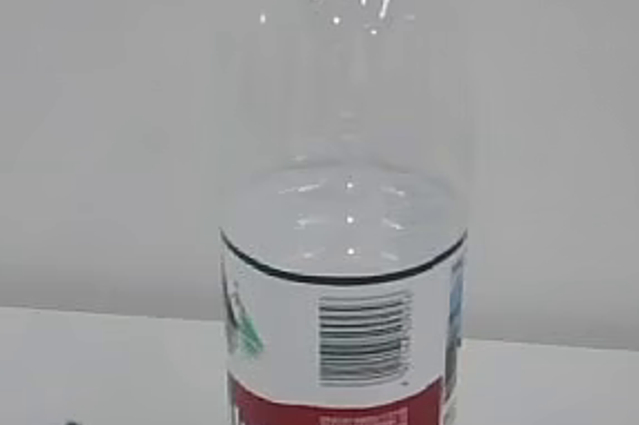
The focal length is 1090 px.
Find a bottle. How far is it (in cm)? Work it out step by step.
Position in the image: (346, 130)
Edges: (223, 218), (466, 225)
Size in pixels = √((466 − 223)² + (225 − 218)²) = 243 px
Physical size ≈ 5.9 cm
Distance from the camera = focal length × physical size ÷ size in pixels = 1090 × 5.9 ÷ 243 = 26.5 cm
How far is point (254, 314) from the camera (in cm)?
26.4
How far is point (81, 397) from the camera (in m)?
0.419
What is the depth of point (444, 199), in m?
0.265
